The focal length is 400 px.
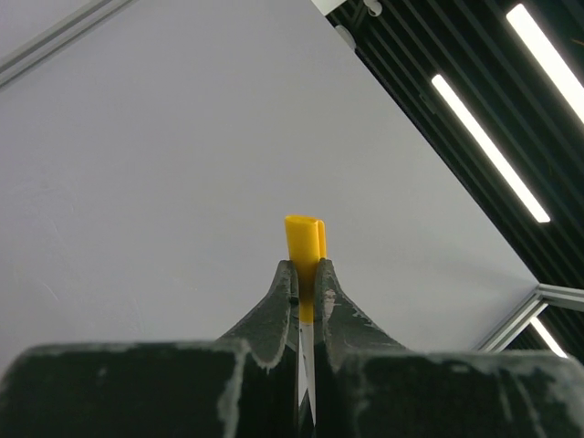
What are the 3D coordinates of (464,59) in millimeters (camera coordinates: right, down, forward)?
(1044, -961, 2314)

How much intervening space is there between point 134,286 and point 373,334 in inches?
29.74

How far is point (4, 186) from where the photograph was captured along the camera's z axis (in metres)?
0.75

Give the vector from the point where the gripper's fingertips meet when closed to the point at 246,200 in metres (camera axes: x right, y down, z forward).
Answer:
(-0.095, -0.056, 0.642)

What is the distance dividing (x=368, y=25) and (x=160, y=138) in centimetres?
247.7

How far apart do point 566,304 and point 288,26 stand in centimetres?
80.7

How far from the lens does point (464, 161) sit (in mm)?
2865

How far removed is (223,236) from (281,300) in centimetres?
69.1

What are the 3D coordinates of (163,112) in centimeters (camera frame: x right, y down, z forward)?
(-25.1, -20.9, 78.8)

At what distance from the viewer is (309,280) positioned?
121mm

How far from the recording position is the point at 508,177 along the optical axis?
2502 mm

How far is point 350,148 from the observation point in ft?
2.69

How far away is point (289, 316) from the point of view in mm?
96

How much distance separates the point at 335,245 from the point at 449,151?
2.40 metres

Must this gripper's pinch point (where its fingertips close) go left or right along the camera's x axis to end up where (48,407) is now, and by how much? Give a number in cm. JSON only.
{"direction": "left", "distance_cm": 2.6}

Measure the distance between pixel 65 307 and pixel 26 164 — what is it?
0.28 m

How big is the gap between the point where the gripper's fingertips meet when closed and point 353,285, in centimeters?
67.3

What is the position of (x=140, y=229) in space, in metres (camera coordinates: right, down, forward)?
(-0.289, 0.020, 0.768)

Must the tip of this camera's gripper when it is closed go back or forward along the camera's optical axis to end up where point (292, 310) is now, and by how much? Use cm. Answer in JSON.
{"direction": "back", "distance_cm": 5.2}

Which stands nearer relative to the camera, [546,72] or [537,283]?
[537,283]

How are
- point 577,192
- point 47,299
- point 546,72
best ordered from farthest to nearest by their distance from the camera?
point 577,192, point 546,72, point 47,299

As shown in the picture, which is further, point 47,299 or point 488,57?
point 488,57

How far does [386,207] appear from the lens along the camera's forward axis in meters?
0.82

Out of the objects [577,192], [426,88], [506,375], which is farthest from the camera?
[426,88]

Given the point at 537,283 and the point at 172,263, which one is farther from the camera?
the point at 537,283

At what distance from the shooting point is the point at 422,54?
2.51 metres

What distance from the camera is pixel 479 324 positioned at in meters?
0.82
